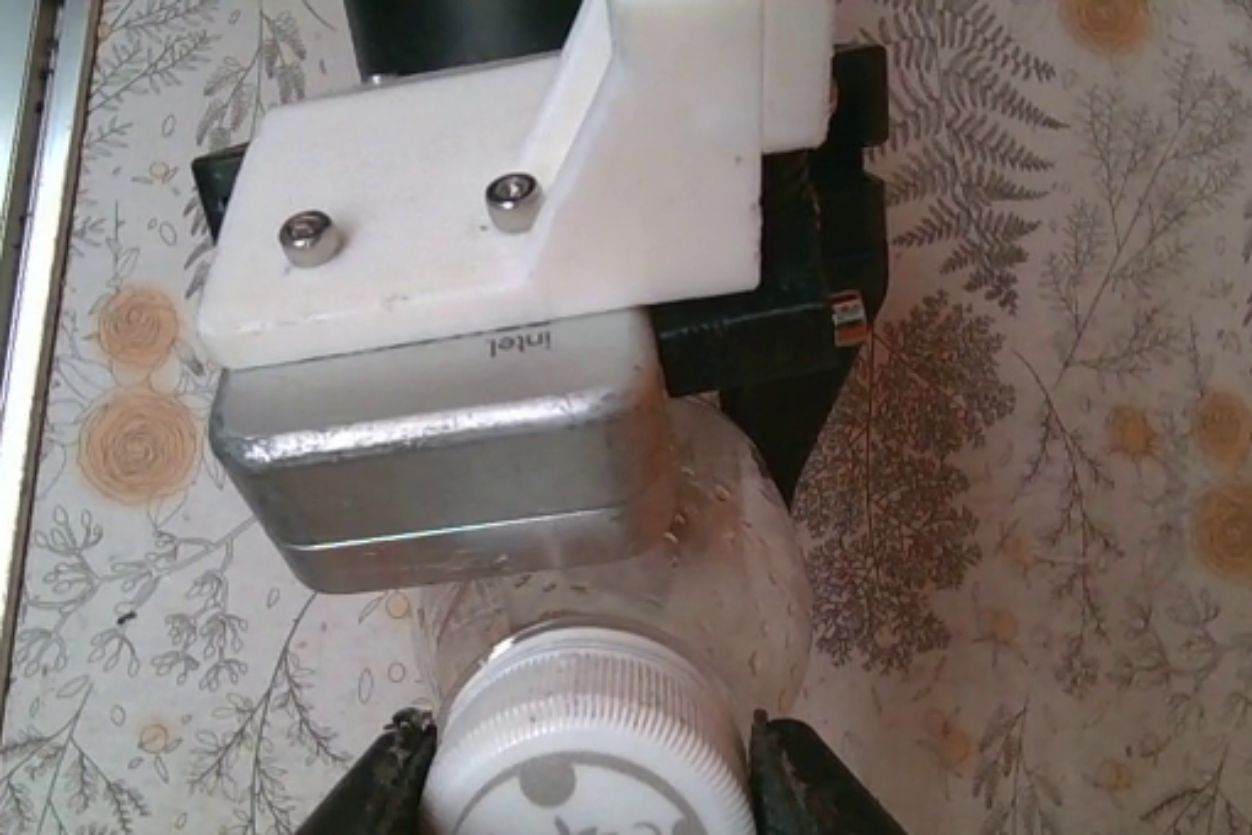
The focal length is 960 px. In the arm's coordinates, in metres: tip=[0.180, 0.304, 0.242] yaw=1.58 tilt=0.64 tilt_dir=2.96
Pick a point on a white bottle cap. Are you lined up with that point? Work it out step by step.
White bottle cap: at (590, 823)
Spot straight below the gripper: (583, 771)
Offset right in the image ≈ -0.001 m
Offset up in the image ≈ -0.003 m
Image right, in the arm's axes = (cos(yaw), sin(yaw)) = (cos(1.58), sin(1.58)) = (-0.009, 1.000)
Image up, in the arm's axes = (-sin(yaw), cos(yaw)) = (-1.000, -0.009)
Move = offset right · image right + offset up · image up = -0.001 · (-0.009, 1.000) + (-0.003) · (-1.000, -0.009) = (0.003, -0.001) m
Target = tip + move = (0.180, 0.304) + (0.003, -0.001) = (0.183, 0.303) m
Distance to move = √(0.003² + (-0.001)²) = 0.003 m
Lined up (within 0.02 m)? 0.003 < 0.02, so yes
